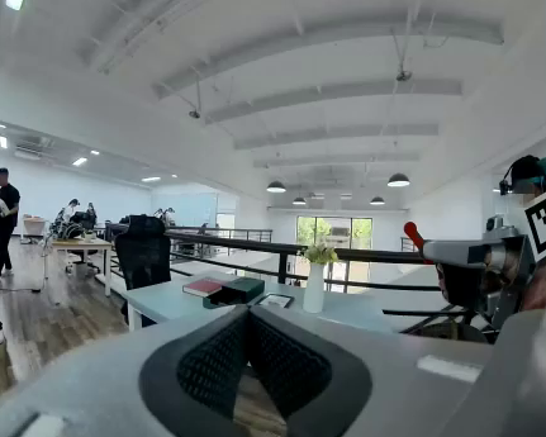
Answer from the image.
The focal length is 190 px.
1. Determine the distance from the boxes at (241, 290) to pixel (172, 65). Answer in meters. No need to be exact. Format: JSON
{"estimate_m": 3.4}
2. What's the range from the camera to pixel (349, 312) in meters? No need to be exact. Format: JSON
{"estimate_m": 0.9}
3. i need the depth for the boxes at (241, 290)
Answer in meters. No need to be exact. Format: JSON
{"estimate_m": 0.9}
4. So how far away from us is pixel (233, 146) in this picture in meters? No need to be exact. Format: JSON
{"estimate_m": 5.6}
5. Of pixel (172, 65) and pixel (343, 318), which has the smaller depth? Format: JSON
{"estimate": "pixel (343, 318)"}
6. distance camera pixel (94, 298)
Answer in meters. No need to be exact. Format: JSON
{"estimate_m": 1.8}
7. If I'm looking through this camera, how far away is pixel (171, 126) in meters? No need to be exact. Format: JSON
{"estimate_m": 3.4}
